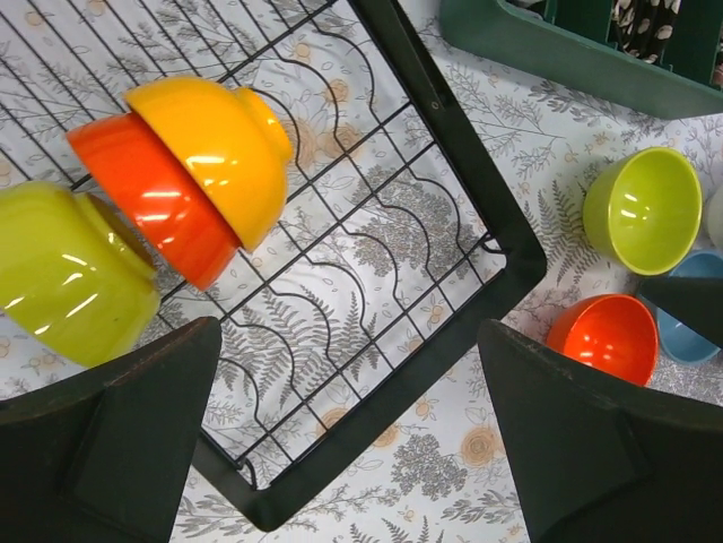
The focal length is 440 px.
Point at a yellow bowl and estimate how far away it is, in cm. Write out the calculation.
Location: (224, 135)
Edge pixels: (175, 77), (282, 210)
Size in pixels = sqrt((282 - 175)^2 + (210 - 77)^2) = 171 px
Actual size: about 8.8 cm
Distance from the camera = focal length * actual size / size in pixels = 440 * 8.8 / 171 = 22.6 cm
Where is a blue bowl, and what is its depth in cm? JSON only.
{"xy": [681, 344], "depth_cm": 46.5}
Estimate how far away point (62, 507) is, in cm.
7.1
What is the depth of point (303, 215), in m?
0.348
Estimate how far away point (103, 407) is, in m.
0.081
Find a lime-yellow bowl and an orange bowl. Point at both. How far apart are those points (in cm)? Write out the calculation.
Lime-yellow bowl: pixel (644, 204), depth: about 42.1 cm
Orange bowl: pixel (141, 175), depth: about 20.8 cm
Difference in the image plane: about 38.0 cm
Depth difference = 42.1 - 20.8 = 21.3 cm
Distance = sqrt(difference in the image plane^2 + depth difference^2) = sqrt(38.0^2 + 21.3^2) = 43.6 cm
